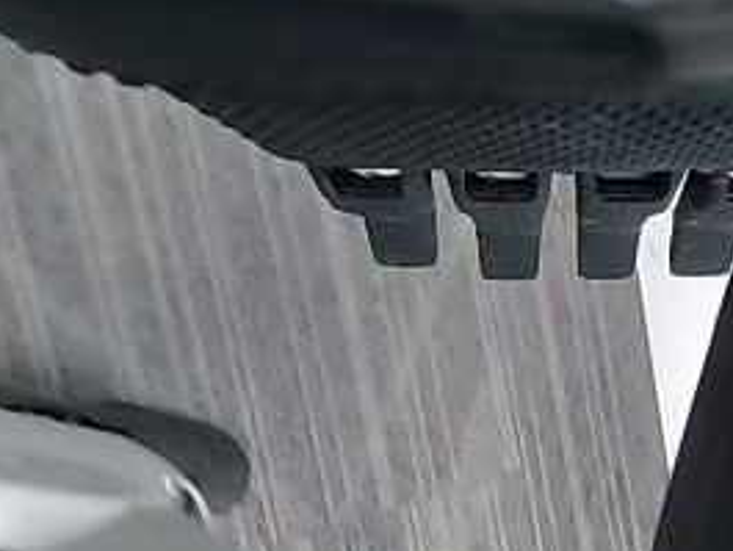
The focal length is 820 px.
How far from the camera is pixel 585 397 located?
0.731 meters

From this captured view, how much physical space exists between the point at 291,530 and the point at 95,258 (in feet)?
0.777

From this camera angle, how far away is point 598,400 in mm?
735

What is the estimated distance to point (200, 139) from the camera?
0.636 meters

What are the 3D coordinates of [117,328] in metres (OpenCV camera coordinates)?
(-0.162, 0.038, 0.613)

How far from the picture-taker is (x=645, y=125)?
0.076 metres

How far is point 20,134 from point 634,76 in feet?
1.956

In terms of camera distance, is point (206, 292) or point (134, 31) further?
point (206, 292)

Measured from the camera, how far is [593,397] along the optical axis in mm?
733

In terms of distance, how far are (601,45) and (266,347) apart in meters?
0.599

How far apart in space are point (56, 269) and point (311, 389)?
184mm

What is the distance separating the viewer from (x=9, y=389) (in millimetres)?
593

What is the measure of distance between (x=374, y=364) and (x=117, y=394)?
7.12 inches

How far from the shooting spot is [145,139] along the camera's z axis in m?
0.625

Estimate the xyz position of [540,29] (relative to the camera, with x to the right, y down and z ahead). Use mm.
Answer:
(11, -16, 54)

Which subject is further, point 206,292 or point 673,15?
point 206,292

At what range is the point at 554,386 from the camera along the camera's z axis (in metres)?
0.721

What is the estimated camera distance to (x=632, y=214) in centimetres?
11.6

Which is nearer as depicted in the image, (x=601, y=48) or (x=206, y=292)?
(x=601, y=48)

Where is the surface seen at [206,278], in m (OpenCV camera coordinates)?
(-0.108, 0.004, 0.632)
